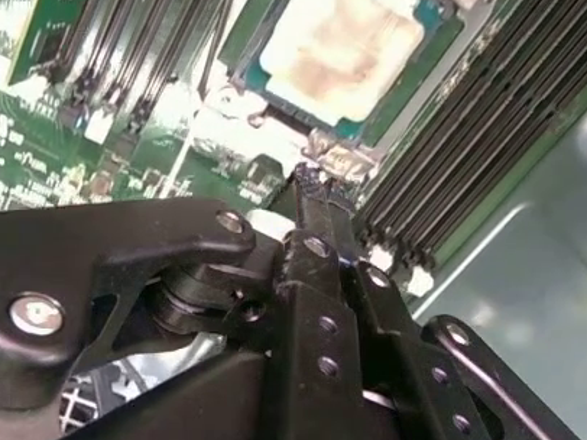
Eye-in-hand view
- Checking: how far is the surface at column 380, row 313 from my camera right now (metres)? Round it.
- That's 0.11 metres.
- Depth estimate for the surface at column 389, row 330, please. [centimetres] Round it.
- About 11 centimetres.
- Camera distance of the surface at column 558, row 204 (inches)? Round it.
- It's roughly 8 inches from the lens.
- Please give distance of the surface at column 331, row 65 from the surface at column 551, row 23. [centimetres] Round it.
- About 7 centimetres apart.
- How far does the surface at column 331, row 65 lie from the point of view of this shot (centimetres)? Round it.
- Maybe 19 centimetres.
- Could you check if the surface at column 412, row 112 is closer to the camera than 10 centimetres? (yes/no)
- no
